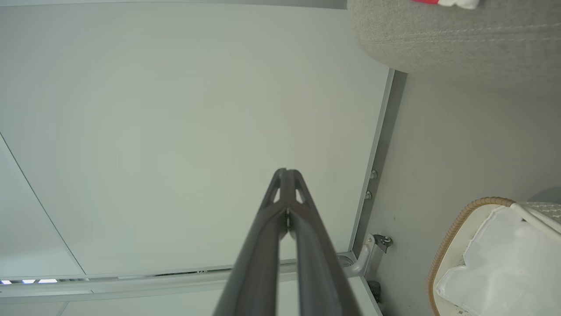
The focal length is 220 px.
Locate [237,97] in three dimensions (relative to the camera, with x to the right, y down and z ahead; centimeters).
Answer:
(-12.3, -17.2, 62.2)

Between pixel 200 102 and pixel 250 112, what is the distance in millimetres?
144

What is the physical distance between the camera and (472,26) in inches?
5.83

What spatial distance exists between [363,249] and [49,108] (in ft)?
3.592

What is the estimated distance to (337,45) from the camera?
58.5 cm

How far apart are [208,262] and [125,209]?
391mm

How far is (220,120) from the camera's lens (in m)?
0.646

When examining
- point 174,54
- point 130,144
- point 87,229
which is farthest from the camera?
point 87,229

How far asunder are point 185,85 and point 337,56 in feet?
1.405

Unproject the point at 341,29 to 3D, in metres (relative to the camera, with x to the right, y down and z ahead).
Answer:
(0.163, -0.341, 0.568)

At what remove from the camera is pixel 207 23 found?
1.750 ft

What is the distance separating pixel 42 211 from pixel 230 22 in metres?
0.872

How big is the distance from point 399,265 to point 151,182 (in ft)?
2.910

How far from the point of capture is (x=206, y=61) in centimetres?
57.1

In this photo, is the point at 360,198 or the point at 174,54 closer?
the point at 174,54

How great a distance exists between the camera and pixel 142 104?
23.32 inches

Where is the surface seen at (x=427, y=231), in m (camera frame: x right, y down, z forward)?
(0.423, 0.214, 0.607)

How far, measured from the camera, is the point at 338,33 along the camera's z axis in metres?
0.572

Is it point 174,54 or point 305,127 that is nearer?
point 174,54

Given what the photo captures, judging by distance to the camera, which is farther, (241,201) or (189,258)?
(189,258)

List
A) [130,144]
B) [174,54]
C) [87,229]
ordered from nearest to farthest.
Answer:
[174,54], [130,144], [87,229]

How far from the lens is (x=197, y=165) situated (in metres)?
0.698

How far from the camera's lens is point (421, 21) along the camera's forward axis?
19.1 centimetres
